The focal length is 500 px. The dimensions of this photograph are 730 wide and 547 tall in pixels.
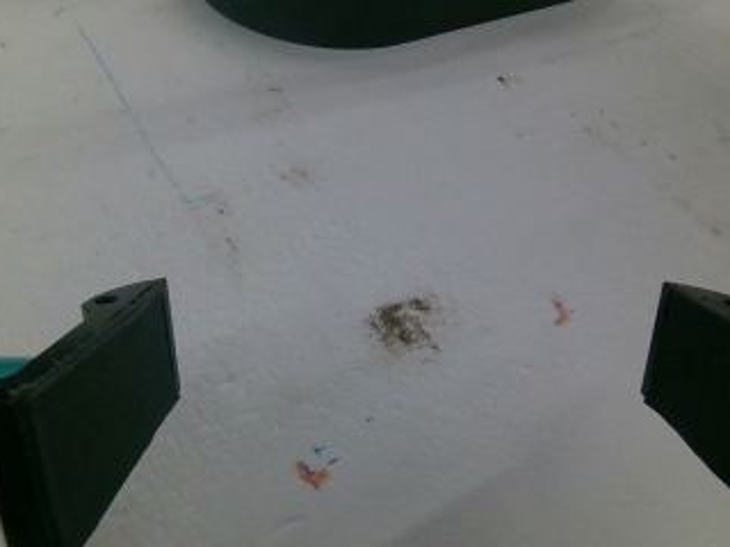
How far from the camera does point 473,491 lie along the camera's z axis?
5.34 inches

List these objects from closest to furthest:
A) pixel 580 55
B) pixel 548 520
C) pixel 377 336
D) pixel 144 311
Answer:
1. pixel 144 311
2. pixel 548 520
3. pixel 377 336
4. pixel 580 55

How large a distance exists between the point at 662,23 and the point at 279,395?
342 millimetres

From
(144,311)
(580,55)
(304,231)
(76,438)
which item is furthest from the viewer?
(580,55)

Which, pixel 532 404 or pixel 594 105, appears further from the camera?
pixel 594 105

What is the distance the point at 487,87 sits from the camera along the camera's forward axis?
0.248 m

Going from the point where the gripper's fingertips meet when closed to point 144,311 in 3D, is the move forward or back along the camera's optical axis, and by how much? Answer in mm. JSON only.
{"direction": "back", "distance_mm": 30}

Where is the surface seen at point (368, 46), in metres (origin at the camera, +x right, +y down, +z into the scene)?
(0.002, -0.116, 0.252)

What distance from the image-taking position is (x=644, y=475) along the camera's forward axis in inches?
5.68

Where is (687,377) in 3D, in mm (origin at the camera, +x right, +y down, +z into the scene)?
(58, 19, 89)

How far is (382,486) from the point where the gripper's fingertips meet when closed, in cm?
5.4

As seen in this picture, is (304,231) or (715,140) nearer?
(304,231)

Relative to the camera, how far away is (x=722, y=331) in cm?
8.1

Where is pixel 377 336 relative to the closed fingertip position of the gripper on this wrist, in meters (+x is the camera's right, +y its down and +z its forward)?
(-0.005, 0.013, 0.045)

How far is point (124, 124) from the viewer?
19.9 centimetres

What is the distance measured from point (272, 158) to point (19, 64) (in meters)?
0.122

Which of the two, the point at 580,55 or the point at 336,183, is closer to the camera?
the point at 336,183

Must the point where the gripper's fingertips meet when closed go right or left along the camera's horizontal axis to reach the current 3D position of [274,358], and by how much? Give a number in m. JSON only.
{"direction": "left", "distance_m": 0.036}

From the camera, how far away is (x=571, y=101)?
25.1cm

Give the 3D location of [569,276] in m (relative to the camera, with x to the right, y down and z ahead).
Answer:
(0.076, 0.001, 0.184)

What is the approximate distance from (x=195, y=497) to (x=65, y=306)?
0.072 meters

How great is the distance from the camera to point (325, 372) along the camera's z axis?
149 mm

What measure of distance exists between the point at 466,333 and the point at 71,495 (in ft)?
0.408

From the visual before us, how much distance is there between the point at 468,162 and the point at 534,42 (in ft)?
0.399

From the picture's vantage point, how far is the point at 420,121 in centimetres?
22.5

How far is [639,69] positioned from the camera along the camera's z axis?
0.918 feet

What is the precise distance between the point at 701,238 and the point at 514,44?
0.146 m
